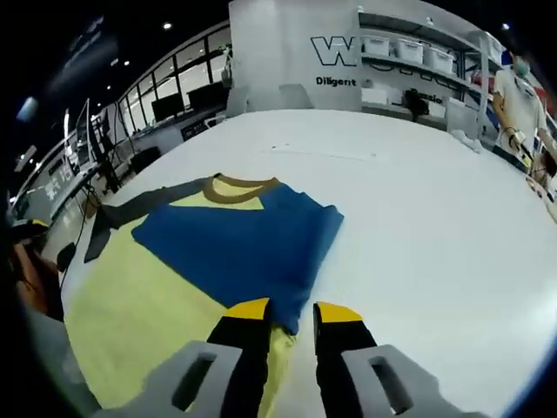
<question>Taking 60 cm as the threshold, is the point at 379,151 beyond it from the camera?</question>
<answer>no</answer>
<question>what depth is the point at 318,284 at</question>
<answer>roughly 15.8 cm</answer>
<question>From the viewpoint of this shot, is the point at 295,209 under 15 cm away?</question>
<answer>no</answer>
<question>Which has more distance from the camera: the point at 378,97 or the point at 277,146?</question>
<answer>the point at 378,97</answer>
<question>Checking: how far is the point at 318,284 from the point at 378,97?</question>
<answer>roughly 197.1 cm</answer>
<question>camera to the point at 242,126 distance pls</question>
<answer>roughly 65.5 cm</answer>
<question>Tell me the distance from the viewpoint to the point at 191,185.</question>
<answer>roughly 31.8 cm</answer>
